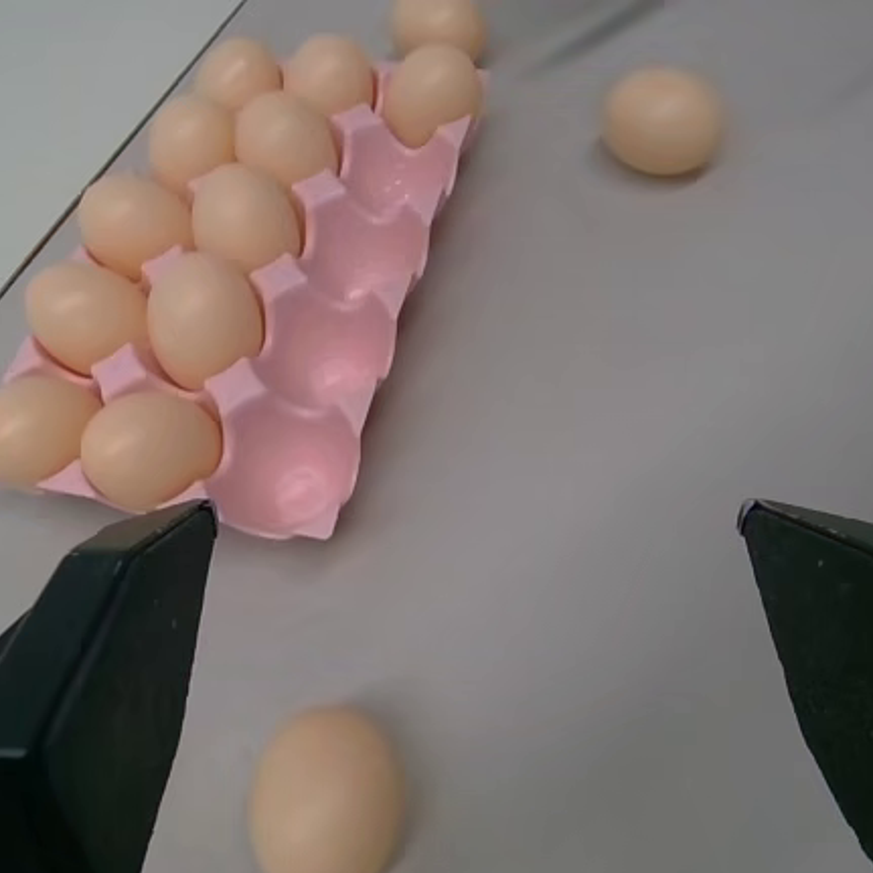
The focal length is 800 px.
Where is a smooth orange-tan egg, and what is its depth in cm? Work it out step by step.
Position in the image: (29, 424)
Opposite edges: (6, 483), (52, 377)
Apparent span = √((52 - 6)² + (483 - 377)²) = 116 px
True span ≈ 3.8 cm
Distance from the camera = focal length × true span / apparent span = 800 × 3.8 / 116 = 26.2 cm
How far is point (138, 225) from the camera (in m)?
0.29
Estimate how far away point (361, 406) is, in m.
0.26
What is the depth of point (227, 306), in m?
0.27
